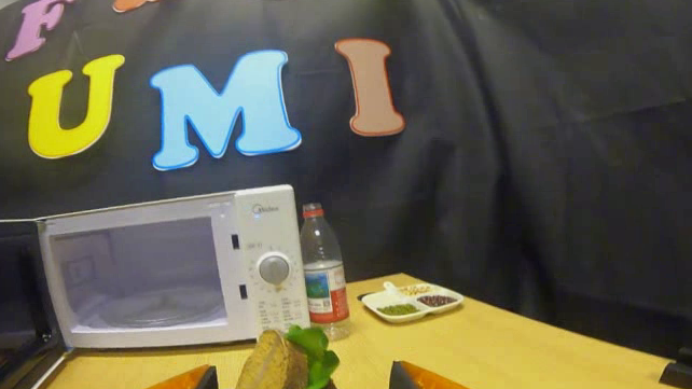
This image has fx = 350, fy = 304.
Compared with the spot at (238, 12), is the microwave at pixel (167, 271) farther from the camera?
no

So how far away from us is the spot at (166, 362) in this picture? Measure in inches. Digits only.
15.0

Which object has the greater depth, the spot at (167, 230) or the spot at (552, 58)?
spot at (552, 58)

Of the spot at (305, 140) and the spot at (219, 218), which has the smaller depth?
spot at (219, 218)

What's the camera's distance to the spot at (534, 348)? Measure in inches. Digits only.
13.3

